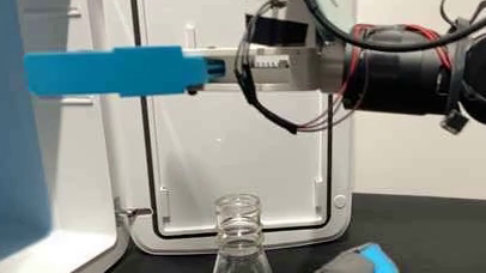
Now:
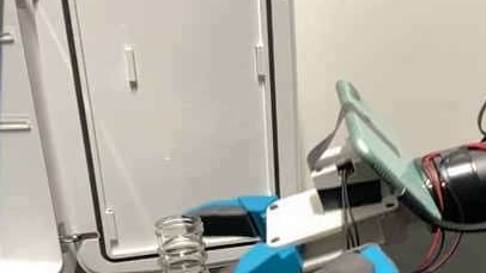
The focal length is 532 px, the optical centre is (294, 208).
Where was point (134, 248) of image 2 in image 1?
[186, 226]
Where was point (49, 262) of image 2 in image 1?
[104, 235]
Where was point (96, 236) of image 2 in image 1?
[149, 212]
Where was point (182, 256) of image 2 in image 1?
[239, 236]
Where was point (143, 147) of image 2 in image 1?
[199, 127]
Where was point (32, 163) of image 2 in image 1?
[93, 137]
